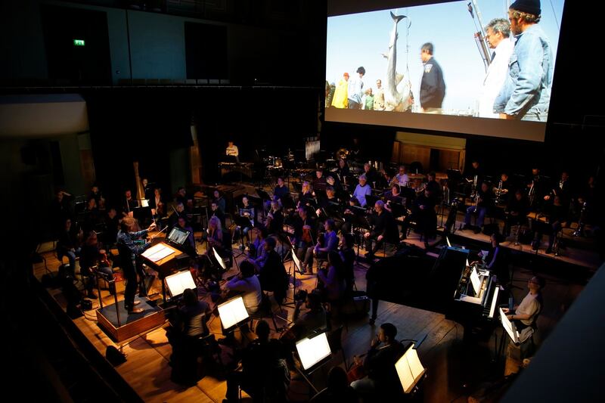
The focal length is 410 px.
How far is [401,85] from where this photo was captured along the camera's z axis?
1491 cm

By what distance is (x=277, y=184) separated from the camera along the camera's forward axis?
11766 mm

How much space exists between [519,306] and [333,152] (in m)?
14.2

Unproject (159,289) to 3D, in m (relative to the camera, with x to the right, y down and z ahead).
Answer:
(-2.97, 1.83, 8.57)

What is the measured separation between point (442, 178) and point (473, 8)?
560 centimetres

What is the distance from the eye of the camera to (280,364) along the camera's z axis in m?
4.70

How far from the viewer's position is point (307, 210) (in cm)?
963

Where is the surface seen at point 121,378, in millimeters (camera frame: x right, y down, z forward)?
(-2570, 2511, 5871)

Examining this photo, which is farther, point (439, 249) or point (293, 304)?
point (439, 249)

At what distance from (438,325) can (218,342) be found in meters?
3.81

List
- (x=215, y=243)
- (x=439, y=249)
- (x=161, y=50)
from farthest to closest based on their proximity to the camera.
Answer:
(x=161, y=50) → (x=439, y=249) → (x=215, y=243)

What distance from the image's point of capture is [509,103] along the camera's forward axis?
1220cm

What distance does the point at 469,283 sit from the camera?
6488 mm

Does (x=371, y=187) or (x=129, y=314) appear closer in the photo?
(x=129, y=314)

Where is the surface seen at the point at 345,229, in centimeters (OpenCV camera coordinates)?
(103, 68, 998)

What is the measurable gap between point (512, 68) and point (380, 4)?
19.1 feet

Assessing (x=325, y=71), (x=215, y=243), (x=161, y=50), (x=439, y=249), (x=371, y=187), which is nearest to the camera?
(x=215, y=243)

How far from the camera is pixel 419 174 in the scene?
50.4 feet

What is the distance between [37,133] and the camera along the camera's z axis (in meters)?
11.2

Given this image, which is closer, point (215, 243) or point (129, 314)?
point (129, 314)

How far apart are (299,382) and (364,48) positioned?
13.3m

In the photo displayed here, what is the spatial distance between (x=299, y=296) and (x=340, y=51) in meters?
12.8

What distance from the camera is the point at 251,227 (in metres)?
9.75
